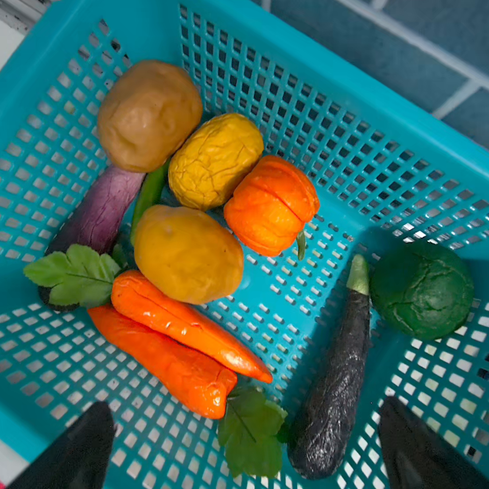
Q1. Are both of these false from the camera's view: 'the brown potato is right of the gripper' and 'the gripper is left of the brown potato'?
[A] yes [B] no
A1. [A] yes

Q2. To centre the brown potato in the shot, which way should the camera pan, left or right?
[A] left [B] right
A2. [A] left

